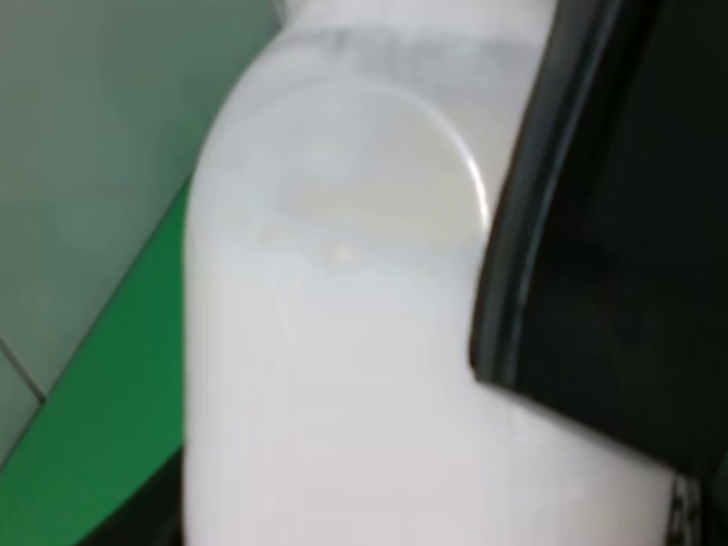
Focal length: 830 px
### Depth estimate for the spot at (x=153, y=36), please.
Looks like 21.4 in.

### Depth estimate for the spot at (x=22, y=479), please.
Looks like 18.6 in.

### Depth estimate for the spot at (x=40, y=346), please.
Looks like 20.1 in.

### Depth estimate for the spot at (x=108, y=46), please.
Looks like 20.1 in.

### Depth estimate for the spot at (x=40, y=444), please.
Looks like 19.2 in.

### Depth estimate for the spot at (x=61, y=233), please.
Looks like 20.1 in.

